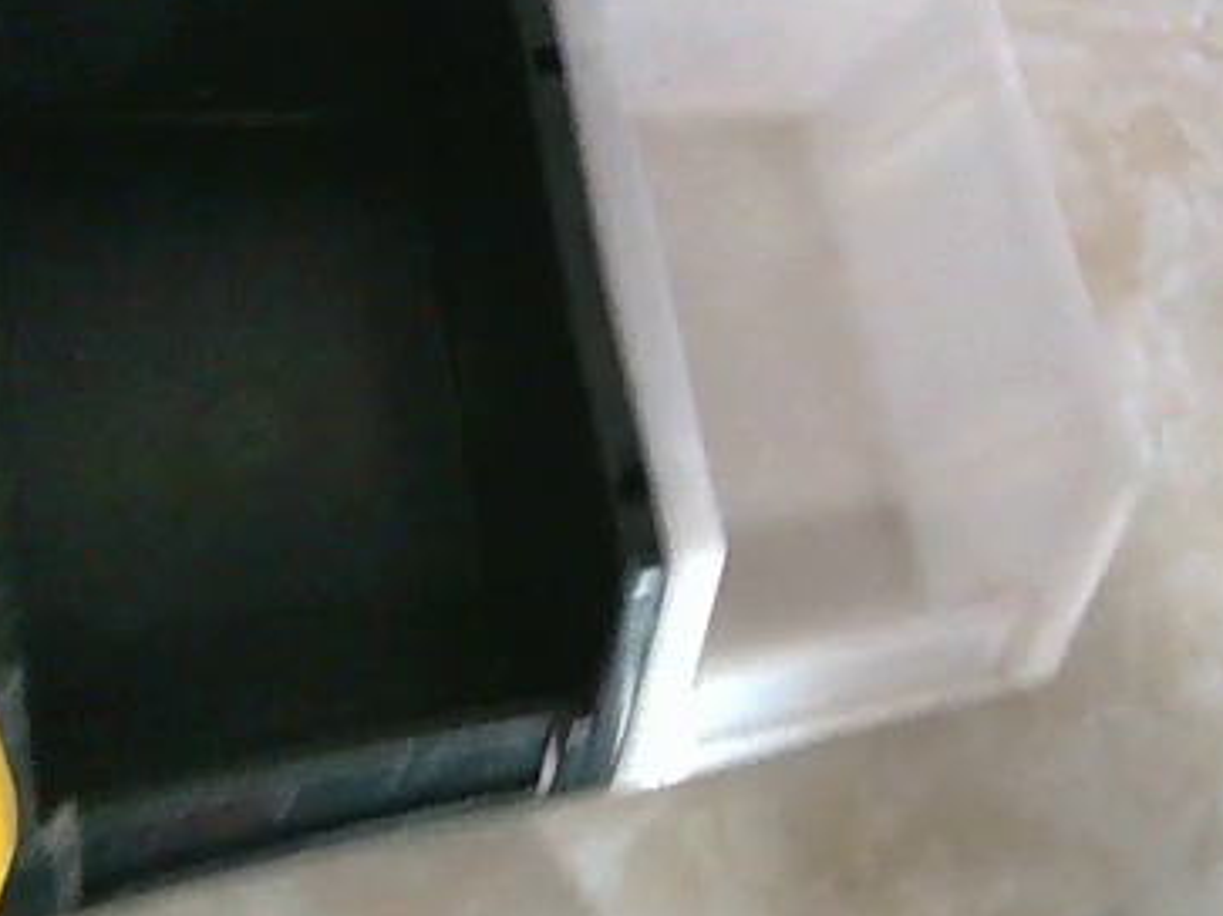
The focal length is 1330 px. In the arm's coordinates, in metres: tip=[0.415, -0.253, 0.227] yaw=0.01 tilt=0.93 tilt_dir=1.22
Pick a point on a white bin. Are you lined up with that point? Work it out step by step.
White bin: at (891, 449)
Going straight down, the gripper lands at: (251, 810)
Offset right in the picture ≈ 0.166 m
Offset up in the picture ≈ 0.096 m
Picture right, in the arm's axes = (cos(yaw), sin(yaw)) = (cos(0.01), sin(0.01)) = (1.000, 0.010)
Picture up, in the arm's axes = (-sin(yaw), cos(yaw)) = (-0.010, 1.000)
Move = offset right × picture right + offset up × picture up = 0.166 × (1.000, 0.010) + 0.096 × (-0.010, 1.000) = (0.165, 0.098) m
Target = tip + move = (0.415, -0.253) + (0.165, 0.098) = (0.580, -0.155) m
Distance to move = √(0.165² + 0.098²) = 0.192 m
Lined up (within 0.02 m)? 0.192 ≥ 0.02, so no
